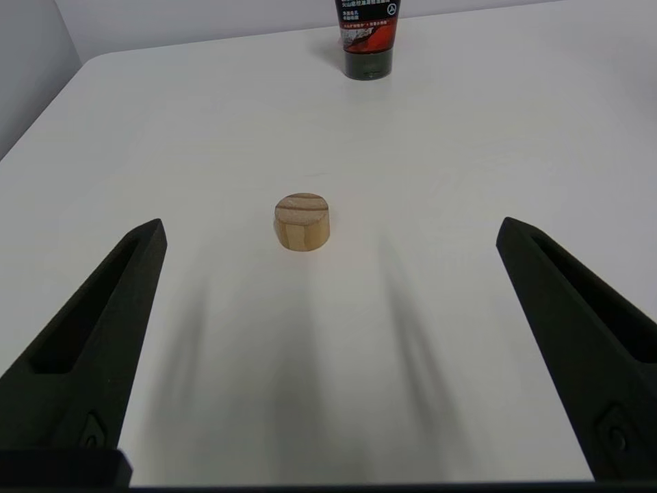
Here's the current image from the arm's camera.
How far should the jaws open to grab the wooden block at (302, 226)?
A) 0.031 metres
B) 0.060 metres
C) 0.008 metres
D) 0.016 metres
A) 0.031 metres
